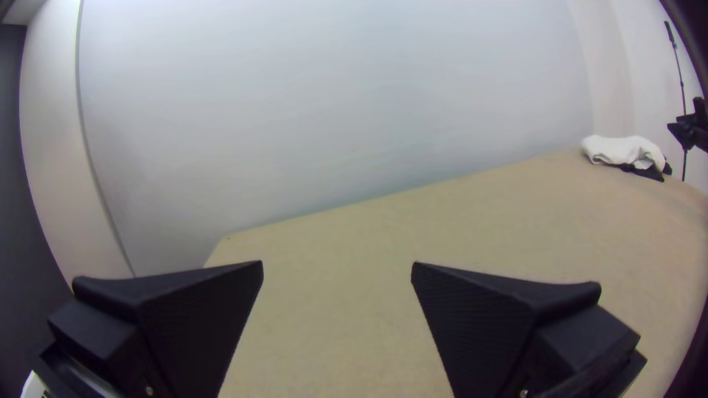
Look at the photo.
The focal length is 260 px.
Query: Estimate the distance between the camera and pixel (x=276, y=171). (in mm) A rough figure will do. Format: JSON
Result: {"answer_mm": 562}
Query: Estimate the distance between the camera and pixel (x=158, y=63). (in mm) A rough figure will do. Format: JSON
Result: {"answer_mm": 435}
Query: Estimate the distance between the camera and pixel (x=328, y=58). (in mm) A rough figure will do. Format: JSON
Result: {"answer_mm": 497}
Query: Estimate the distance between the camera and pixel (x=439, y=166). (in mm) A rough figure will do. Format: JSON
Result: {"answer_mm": 613}
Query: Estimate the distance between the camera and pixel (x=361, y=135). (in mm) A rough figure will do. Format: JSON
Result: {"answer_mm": 563}
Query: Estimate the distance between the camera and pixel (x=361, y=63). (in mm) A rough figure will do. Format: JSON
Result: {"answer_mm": 508}
